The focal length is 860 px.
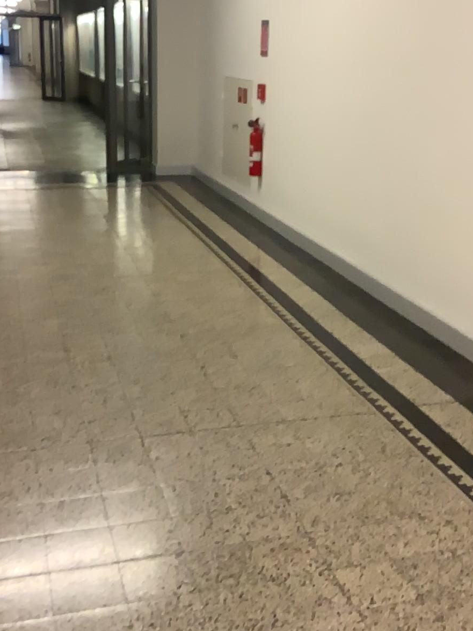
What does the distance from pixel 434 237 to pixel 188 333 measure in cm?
143

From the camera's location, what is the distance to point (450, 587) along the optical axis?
2.54m

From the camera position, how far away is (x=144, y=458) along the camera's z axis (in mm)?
3266

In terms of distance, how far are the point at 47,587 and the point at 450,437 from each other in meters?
1.71

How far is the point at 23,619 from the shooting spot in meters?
2.39

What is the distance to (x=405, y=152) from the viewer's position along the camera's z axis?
192 inches

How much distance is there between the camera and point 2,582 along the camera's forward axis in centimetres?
254

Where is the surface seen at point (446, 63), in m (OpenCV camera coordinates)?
(1.09, -1.31, 4.36)

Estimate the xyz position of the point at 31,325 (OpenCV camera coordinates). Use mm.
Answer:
(-1102, 50, 4685)

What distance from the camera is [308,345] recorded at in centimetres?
447

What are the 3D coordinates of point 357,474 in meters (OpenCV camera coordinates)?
(0.44, 0.58, 3.19)

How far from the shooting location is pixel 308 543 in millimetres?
2753

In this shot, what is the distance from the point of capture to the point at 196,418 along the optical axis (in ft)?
11.9

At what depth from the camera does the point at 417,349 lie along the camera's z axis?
14.7ft
